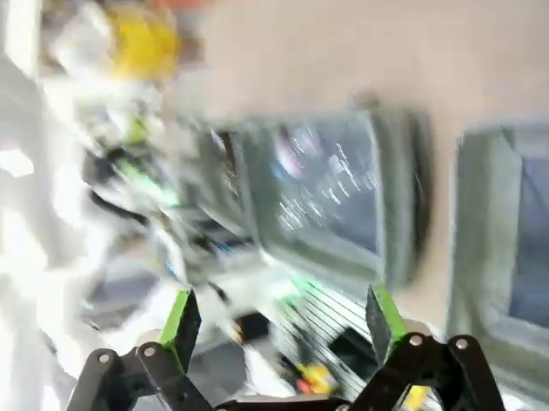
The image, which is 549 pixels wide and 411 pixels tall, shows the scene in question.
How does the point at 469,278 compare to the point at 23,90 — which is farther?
the point at 23,90

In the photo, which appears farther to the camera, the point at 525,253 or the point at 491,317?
the point at 491,317

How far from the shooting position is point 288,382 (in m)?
0.930

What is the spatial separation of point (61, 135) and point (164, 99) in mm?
3555

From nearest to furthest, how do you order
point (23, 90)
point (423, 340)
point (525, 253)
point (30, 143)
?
point (423, 340) → point (525, 253) → point (23, 90) → point (30, 143)

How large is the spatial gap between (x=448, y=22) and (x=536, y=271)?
0.270m

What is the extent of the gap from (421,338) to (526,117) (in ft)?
0.826

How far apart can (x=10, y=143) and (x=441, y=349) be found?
171.00 inches

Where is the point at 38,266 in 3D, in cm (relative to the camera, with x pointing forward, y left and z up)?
(317.5, 302.2, -76.5)

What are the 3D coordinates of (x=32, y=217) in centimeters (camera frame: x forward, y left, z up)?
(332.2, 323.1, -14.7)

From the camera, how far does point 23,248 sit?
9.183 feet

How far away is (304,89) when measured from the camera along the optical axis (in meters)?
0.510

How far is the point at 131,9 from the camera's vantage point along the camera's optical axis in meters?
1.835

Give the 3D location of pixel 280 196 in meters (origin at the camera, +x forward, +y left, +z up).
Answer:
(0.578, -0.011, 0.016)

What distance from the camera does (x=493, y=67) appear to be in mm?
232

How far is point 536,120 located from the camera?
0.201 meters

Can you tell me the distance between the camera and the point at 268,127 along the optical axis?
519 mm

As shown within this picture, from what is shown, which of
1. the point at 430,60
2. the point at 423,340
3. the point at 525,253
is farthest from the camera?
the point at 430,60

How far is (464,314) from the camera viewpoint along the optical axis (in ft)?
0.844

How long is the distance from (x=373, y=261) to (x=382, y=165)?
0.597 feet

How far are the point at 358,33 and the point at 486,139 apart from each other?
0.238 meters

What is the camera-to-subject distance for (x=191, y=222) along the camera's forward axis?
244.6 centimetres

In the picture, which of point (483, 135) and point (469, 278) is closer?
point (483, 135)
